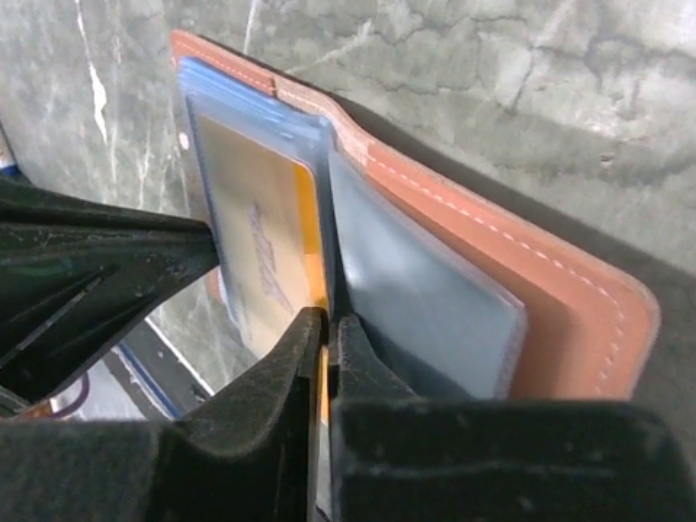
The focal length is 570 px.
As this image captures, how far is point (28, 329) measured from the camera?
0.593 feet

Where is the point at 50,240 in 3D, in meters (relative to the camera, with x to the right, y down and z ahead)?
(-0.087, -0.006, 0.167)

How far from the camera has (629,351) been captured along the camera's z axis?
3.57 inches

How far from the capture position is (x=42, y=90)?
327 mm

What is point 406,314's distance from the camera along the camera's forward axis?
5.05 inches

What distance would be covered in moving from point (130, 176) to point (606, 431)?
0.267 metres

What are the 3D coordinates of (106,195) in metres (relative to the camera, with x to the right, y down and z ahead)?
(-0.130, -0.035, 0.307)

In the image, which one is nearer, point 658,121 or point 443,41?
point 658,121

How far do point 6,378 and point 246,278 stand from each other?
8.0 cm

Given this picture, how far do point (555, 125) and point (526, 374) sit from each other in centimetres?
4.6

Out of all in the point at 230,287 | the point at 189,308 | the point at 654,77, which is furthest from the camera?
the point at 189,308

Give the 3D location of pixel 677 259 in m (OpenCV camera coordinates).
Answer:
(0.052, 0.000, 0.089)

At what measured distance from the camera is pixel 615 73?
0.281ft

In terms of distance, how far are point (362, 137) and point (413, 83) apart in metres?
0.016

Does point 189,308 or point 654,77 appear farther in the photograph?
point 189,308

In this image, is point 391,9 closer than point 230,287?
Yes

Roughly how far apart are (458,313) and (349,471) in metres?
0.085

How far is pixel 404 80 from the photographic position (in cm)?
11.8

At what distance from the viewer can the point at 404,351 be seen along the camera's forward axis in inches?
5.23

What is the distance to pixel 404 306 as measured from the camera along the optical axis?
0.420 ft

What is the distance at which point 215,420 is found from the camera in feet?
0.261

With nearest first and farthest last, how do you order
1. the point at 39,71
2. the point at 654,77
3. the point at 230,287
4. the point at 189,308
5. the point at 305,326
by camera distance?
the point at 654,77 < the point at 305,326 < the point at 230,287 < the point at 189,308 < the point at 39,71

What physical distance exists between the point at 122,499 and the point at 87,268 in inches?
6.47
